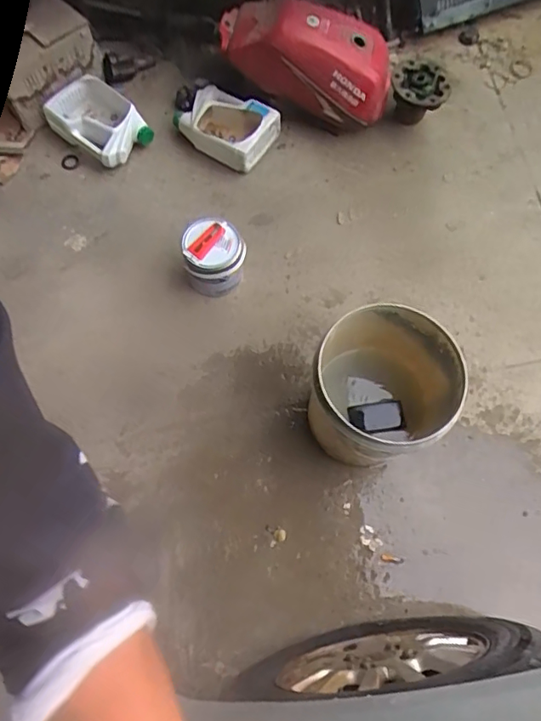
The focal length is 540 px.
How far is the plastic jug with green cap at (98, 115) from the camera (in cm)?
170.3
